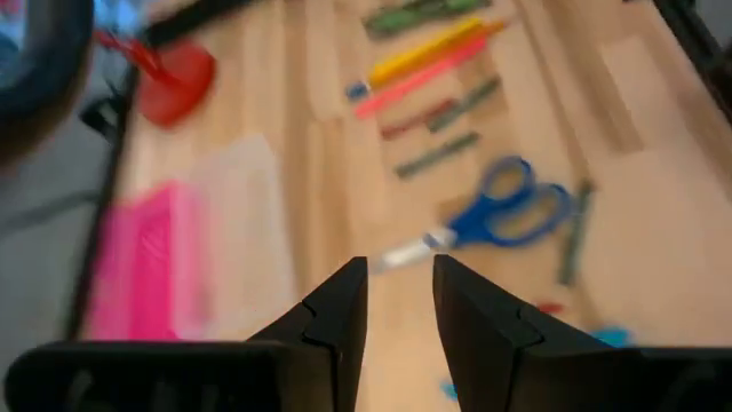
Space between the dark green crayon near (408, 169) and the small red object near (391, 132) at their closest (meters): 0.037
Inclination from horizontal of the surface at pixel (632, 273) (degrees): 0
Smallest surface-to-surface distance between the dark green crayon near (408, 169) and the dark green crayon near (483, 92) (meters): 0.020
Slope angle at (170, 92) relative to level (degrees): 4
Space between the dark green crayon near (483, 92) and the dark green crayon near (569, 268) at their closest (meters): 0.127
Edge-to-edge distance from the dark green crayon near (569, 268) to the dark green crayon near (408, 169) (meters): 0.101
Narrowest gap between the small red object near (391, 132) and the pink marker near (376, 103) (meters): 0.030
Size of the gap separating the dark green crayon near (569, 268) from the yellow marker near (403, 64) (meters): 0.197
